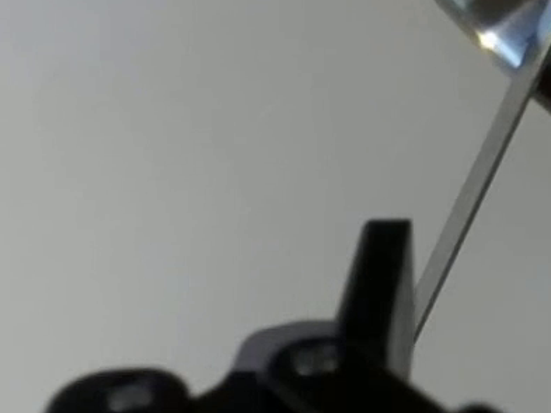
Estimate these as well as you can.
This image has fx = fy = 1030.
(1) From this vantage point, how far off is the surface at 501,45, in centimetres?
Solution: 26.9 cm
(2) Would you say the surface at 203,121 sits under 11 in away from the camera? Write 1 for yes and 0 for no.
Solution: 0
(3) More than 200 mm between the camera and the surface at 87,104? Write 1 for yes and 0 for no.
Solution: 1
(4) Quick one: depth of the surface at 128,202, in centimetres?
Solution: 43.4 cm
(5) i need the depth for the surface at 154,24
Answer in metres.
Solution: 0.440 m
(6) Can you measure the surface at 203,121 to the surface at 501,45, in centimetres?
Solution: 18.7 cm
